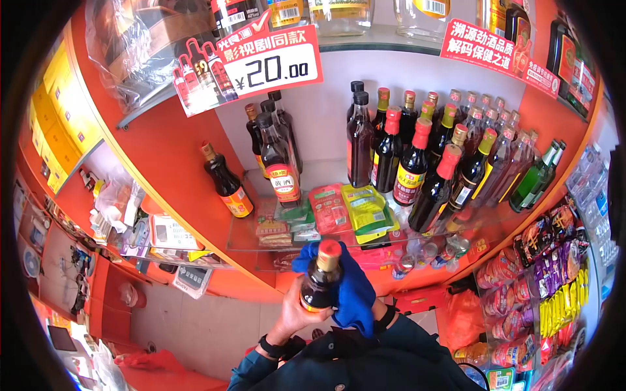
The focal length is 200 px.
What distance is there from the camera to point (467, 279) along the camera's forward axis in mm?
876

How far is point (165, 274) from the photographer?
100.9cm

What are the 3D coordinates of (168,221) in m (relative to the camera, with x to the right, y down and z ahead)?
(-0.442, 0.074, 0.464)

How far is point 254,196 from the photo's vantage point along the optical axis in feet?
2.230

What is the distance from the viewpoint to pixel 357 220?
0.632 metres

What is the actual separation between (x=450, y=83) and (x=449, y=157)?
0.337 metres

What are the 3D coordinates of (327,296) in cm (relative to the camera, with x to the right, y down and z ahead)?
(1.4, 16.8, 30.5)

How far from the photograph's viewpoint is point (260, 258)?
0.681 metres

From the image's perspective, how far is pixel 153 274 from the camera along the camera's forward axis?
899mm

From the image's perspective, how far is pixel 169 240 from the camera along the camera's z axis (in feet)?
1.502

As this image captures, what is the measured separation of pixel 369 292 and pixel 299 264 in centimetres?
12.9

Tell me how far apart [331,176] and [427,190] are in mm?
416

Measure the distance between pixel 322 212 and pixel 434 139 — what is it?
41.6cm

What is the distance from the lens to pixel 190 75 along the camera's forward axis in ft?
0.462

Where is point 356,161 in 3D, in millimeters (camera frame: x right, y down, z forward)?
(91, -84, 482)

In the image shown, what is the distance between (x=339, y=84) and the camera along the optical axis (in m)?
0.430

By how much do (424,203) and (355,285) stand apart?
219 millimetres

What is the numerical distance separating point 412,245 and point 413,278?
371 millimetres
